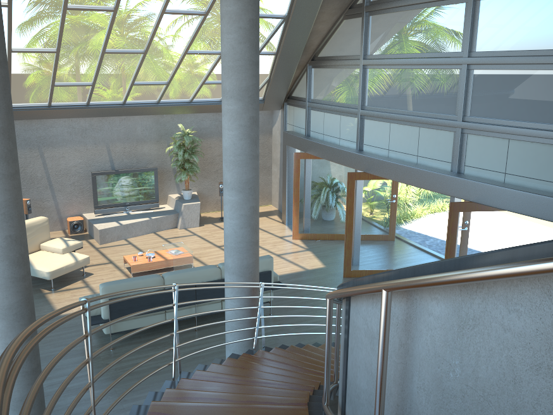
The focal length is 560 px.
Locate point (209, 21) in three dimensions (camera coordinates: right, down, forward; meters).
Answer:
(-1.16, -3.22, 9.75)

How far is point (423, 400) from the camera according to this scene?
210 centimetres

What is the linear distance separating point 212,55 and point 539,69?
20.0 feet

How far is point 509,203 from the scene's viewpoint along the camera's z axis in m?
7.28

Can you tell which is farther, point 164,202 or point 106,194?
point 164,202

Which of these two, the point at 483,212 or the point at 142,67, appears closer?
the point at 483,212

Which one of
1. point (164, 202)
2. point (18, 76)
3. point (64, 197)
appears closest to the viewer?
point (18, 76)

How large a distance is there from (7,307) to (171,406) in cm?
229

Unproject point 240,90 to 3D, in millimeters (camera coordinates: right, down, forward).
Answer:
(-350, -1140, 5489)

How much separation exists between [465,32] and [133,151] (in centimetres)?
846

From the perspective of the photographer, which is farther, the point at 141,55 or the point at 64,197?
the point at 64,197

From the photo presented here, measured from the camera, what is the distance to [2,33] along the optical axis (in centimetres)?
449

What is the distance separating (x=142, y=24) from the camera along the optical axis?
30.7ft

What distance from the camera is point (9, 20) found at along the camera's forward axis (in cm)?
836

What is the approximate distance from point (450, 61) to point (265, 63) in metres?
4.65

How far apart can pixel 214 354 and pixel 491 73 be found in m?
5.31

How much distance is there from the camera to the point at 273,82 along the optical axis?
12645mm

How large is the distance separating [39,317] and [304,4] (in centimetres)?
679

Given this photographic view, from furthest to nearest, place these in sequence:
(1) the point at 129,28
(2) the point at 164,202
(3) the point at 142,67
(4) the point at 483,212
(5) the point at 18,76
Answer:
1. (2) the point at 164,202
2. (3) the point at 142,67
3. (5) the point at 18,76
4. (1) the point at 129,28
5. (4) the point at 483,212

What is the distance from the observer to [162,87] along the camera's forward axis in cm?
1180

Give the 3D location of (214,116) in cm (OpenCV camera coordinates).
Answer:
(-159, -236, 1446)

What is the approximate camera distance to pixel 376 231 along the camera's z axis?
33.7 feet

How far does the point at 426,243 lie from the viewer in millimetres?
10401
